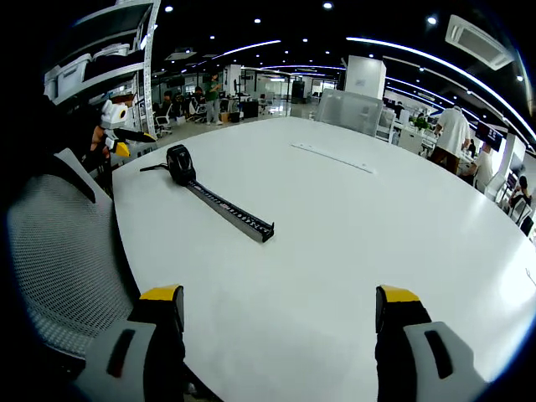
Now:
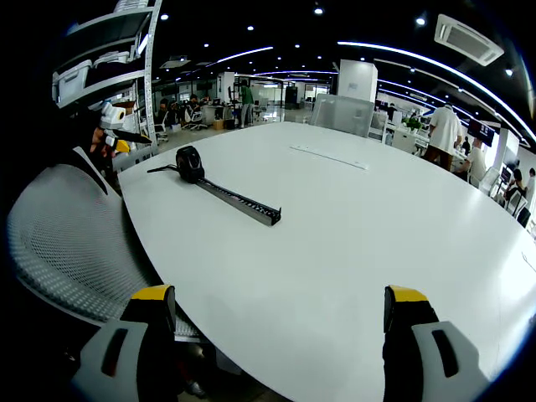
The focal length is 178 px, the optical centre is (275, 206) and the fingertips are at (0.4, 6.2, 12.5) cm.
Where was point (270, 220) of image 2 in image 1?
[261, 237]
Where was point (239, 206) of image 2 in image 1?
[229, 217]
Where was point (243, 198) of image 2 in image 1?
[233, 206]
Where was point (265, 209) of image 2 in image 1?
[256, 223]
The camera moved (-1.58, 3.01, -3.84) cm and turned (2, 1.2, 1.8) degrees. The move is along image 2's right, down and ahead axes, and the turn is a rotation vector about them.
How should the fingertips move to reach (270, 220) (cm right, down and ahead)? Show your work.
Match in image 1: (261, 237)
Lens distortion: small
With the camera's turn undone = (261, 237) rotated by (-2, -1.2, -1.8) degrees = (258, 244)
Parallax in y = 244 - 220 = 24 px
Pixels from centre = 244 - 206 = 38 px
Depth = (focal length * move down - pixels from centre * move ahead) / parallax = (178 * 3.01 - 38 * (-3.84)) / 24 = (535.78 - (-145.92)) / 24 = 681.7 / 24 = 28.4 cm
Right of the camera = (x - centre x) * depth / focal length = (270 - 275) * 28.4 / 178 = -0.8 cm
Down from the camera = (y - centre y) * depth / focal length = (220 - 206) * 28.4 / 178 = 2.2 cm
Offset = (right, down, depth) - fingertips = (-0.8, 2.2, 28.4) - (0.4, 6.2, 12.5) = (-1.2, -4.0, 15.9) cm
Would closing now pinch that exact spot? no
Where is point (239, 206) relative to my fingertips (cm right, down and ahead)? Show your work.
Match in image 1: (229, 217)
Lens distortion: small
With the camera's turn undone = (229, 217) rotated by (-2, -1.2, -1.8) degrees = (225, 225)
Parallax in y = 225 - 206 = 19 px
Pixels from centre = 225 - 206 = 19 px
Depth = (focal length * move down - pixels from centre * move ahead) / parallax = (178 * 3.01 - 19 * (-3.84)) / 19 = (535.78 - (-72.96)) / 19 = 608.74 / 19 = 32.0 cm
Right of the camera = (x - centre x) * depth / focal length = (239 - 275) * 32.0 / 178 = -6.5 cm
Down from the camera = (y - centre y) * depth / focal length = (206 - 206) * 32.0 / 178 = 0.0 cm
Offset = (right, down, depth) - fingertips = (-6.5, 0.0, 32.0) - (0.4, 6.2, 12.5) = (-6.9, -6.2, 19.5) cm
Would closing now pinch that exact spot? no
